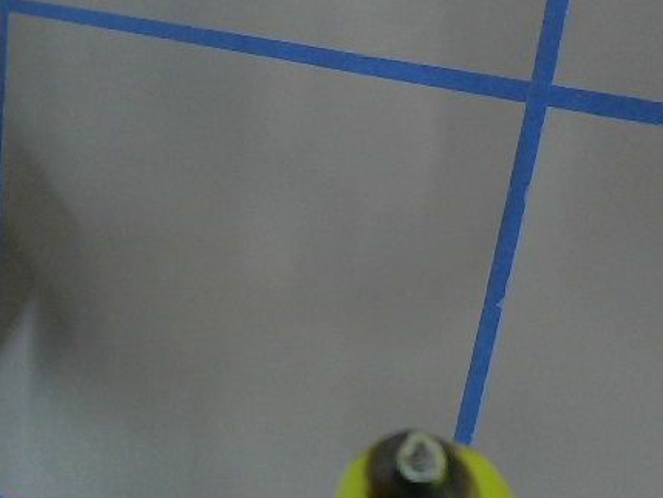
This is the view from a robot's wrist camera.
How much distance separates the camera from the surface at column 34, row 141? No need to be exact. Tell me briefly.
The camera is 528 millimetres from the surface at column 34, row 141.

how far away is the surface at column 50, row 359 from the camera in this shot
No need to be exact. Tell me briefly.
Roughly 554 millimetres from the viewpoint.

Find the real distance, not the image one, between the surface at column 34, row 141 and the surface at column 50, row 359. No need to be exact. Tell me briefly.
It's about 164 millimetres.

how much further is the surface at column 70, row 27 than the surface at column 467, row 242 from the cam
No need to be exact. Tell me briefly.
Just about 133 millimetres.

